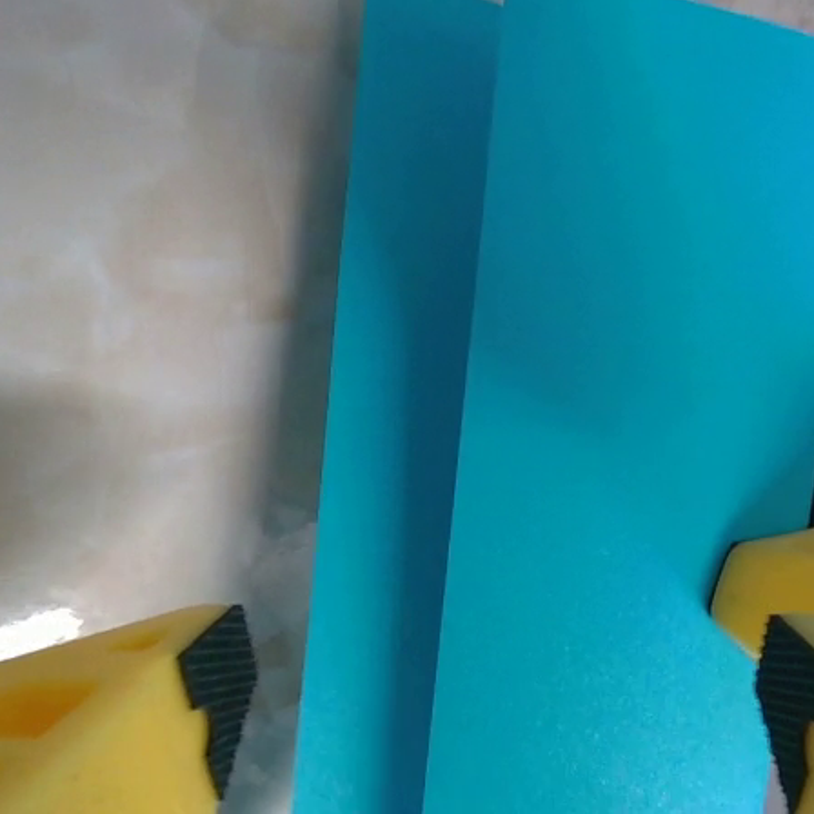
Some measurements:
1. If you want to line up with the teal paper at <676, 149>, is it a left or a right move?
right
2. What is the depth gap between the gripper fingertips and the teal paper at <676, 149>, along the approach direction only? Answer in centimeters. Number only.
4.8
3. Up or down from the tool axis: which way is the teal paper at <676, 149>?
up
